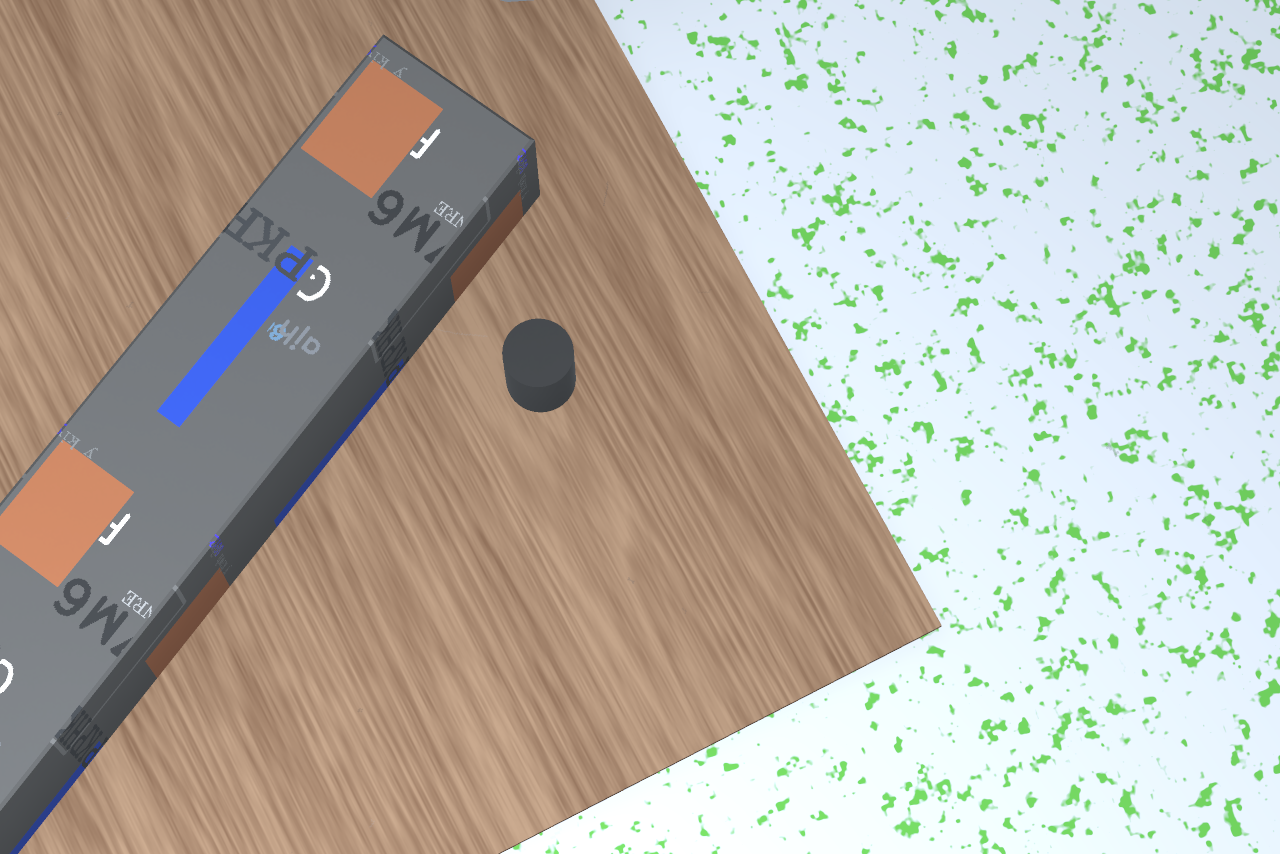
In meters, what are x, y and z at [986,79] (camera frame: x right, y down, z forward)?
(0.085, -0.085, 0.828)

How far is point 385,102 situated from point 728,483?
120 mm

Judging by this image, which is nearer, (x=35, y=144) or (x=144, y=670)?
(x=144, y=670)

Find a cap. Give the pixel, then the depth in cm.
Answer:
[539, 365], 78.4 cm

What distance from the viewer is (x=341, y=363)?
30.15 inches

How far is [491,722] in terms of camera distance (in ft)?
2.57

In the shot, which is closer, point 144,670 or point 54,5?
point 144,670

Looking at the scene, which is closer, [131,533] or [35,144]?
[131,533]

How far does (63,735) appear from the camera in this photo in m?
0.75

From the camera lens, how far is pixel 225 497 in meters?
0.76

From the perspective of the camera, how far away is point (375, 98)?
78.3cm

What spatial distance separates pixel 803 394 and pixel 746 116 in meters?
0.07

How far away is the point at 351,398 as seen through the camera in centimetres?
78.1

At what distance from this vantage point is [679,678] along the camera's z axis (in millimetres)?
786

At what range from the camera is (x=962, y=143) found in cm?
82.3

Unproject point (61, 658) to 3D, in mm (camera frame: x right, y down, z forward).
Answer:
(-128, 51, 747)

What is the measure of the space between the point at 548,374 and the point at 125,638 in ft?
0.38

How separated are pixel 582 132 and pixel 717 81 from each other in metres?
0.04
